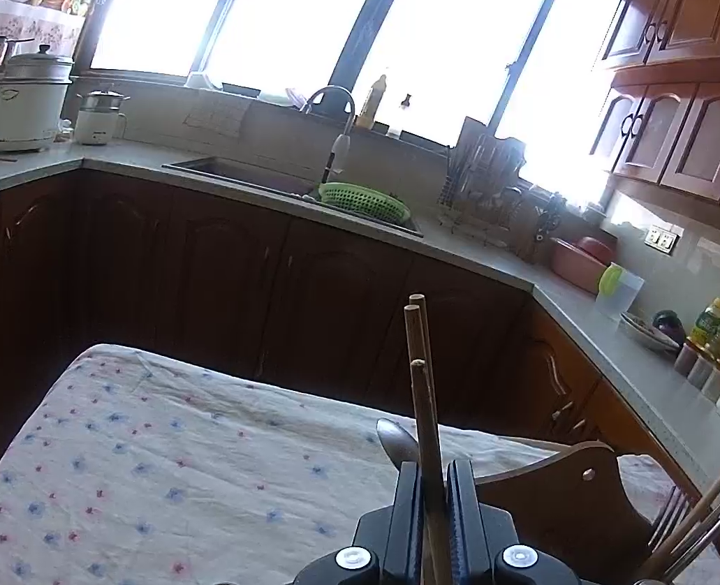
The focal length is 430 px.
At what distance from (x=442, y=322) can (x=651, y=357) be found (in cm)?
60.0

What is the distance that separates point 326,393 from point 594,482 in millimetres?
1197

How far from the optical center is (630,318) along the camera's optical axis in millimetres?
1031

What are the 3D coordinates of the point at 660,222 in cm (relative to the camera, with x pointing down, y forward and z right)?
(-33.3, 140.0, 116.7)

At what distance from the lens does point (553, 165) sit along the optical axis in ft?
5.721

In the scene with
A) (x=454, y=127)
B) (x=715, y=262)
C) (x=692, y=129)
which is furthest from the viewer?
(x=454, y=127)

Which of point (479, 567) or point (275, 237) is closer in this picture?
point (479, 567)

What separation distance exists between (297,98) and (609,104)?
49.94 inches

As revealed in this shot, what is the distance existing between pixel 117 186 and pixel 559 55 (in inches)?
71.24

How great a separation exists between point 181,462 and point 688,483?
2.166 ft

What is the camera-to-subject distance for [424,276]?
1.188m

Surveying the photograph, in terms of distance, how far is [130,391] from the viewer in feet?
1.197

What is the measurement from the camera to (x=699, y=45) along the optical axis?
830 mm

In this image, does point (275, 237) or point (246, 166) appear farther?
point (246, 166)

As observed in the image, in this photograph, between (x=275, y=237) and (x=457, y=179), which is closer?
(x=275, y=237)

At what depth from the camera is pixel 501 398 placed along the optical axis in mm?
1153

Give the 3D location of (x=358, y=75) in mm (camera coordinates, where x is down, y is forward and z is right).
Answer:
(-920, 1652, -41)

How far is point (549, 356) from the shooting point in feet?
3.237

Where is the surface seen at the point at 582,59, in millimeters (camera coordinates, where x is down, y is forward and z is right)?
(-1133, 1587, 942)

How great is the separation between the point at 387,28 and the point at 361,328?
50.93 inches

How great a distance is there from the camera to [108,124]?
127.7 centimetres

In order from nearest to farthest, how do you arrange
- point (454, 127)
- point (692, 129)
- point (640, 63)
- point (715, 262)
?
point (692, 129), point (715, 262), point (640, 63), point (454, 127)

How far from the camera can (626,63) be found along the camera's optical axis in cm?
123.7
